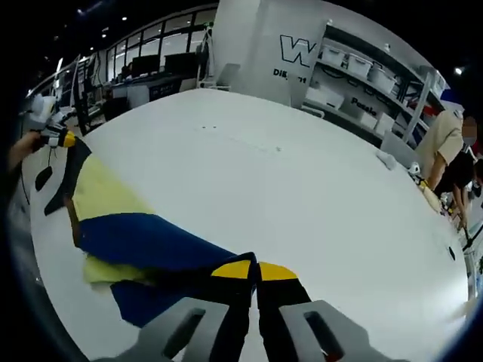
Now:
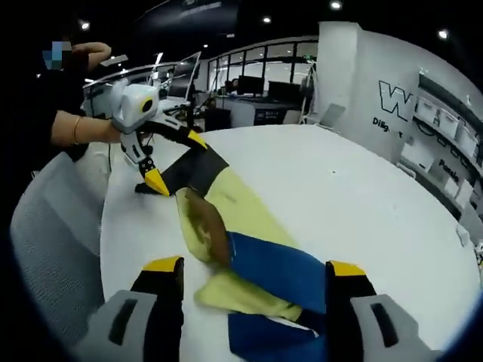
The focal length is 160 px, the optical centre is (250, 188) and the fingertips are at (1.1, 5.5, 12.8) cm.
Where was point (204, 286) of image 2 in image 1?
[84, 267]
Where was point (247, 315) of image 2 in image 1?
[120, 283]
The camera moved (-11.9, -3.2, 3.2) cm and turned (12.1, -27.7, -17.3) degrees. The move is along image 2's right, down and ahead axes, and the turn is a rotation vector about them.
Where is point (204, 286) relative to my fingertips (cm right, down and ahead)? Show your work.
Same point in image 1: (84, 267)
Lens distortion: too large to triangulate
Depth by eye ≈ 14.1 cm
Right of the camera ≈ -4.8 cm
Down from the camera ≈ 10.3 cm
Offset = (right, down, depth) - fingertips = (-4.8, 10.3, 14.1) - (1.1, 5.5, 12.8) = (-5.9, 4.8, 1.3) cm
Between the fingers? no
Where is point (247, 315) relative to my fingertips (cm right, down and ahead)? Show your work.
Same point in image 1: (120, 283)
Lens distortion: too large to triangulate
Depth by eye ≈ 13.4 cm
Right of the camera ≈ -0.3 cm
Down from the camera ≈ 13.9 cm
Offset = (right, down, depth) - fingertips = (-0.3, 13.9, 13.4) - (1.1, 5.5, 12.8) = (-1.4, 8.4, 0.6) cm
Between the fingers? no
